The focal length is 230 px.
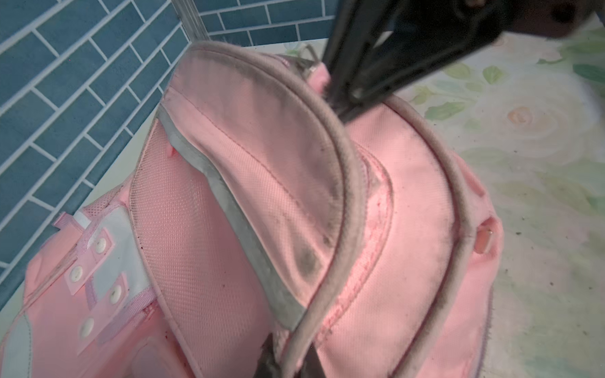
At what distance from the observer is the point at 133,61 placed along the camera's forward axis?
1.469 feet

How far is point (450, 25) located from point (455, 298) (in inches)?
4.08

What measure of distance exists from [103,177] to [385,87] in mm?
466

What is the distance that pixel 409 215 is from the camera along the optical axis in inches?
3.85

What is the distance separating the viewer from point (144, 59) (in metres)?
0.470

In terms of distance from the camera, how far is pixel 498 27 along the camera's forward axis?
96 mm

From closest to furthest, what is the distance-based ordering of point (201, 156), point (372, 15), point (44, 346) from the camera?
point (372, 15) → point (201, 156) → point (44, 346)

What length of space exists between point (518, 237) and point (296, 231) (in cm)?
24.2

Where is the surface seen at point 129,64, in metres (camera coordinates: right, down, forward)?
(-0.339, -0.227, 0.441)

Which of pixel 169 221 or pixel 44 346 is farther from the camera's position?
pixel 44 346

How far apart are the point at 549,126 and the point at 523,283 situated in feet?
0.590

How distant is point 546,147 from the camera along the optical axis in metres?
0.260

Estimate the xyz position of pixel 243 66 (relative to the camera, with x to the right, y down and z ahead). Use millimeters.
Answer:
(-27, -51, 105)

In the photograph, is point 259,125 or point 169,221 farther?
point 169,221

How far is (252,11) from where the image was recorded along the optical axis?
532 mm

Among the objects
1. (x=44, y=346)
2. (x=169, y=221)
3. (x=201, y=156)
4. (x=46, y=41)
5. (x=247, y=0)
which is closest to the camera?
(x=201, y=156)

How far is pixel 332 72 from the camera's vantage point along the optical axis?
102 millimetres

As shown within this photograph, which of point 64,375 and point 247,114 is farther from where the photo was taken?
point 64,375

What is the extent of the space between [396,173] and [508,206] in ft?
0.676

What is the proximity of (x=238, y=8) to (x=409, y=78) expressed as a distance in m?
0.575

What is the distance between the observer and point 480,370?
17.1cm

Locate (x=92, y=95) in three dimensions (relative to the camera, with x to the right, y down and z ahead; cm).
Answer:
(-36.6, -15.2, 38.6)

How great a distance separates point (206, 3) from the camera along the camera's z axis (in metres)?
0.539
